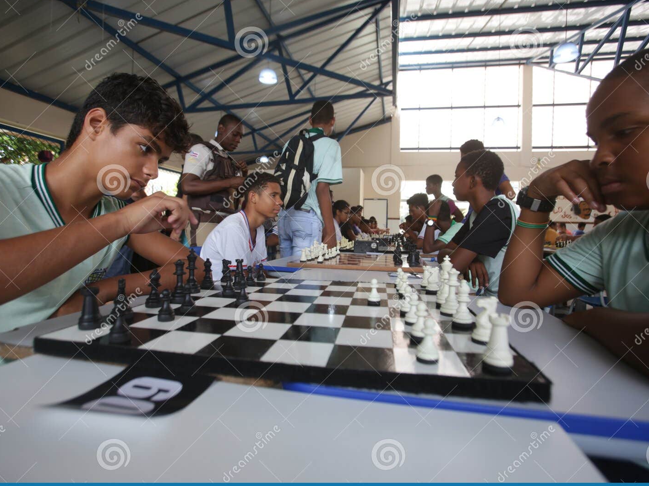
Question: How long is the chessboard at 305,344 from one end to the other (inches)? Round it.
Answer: 19 inches

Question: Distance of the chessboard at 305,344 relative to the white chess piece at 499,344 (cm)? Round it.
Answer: 18 centimeters

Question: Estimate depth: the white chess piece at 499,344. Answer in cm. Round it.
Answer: 39 centimeters

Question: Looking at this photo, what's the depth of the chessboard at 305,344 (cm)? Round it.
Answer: 43 centimeters

